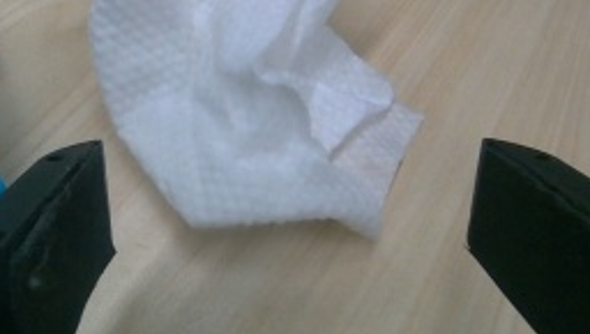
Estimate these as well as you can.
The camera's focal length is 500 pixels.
<question>At what distance from the camera does pixel (409,187) appear in m? Digits only.</question>
<answer>0.164</answer>
<question>I'd like to know which is nearer the camera: pixel (372,35) or pixel (388,231).</question>
<answer>pixel (388,231)</answer>
<question>please estimate depth for pixel (116,12)
I need it in m. Digits only.</question>
<answer>0.120</answer>
<question>how far away is pixel (160,107) from the camera in this shot
I need it in m. Digits only.</question>
<answer>0.123</answer>
<question>What's the camera's distance to pixel (250,319) in m? Digits only.</question>
<answer>0.133</answer>
<question>Camera distance of pixel (240,268) in m? Digits only.</question>
<answer>0.139</answer>
<question>Between pixel (388,231) and pixel (409,187), how far is it in m? Digits only.</question>
<answer>0.018</answer>
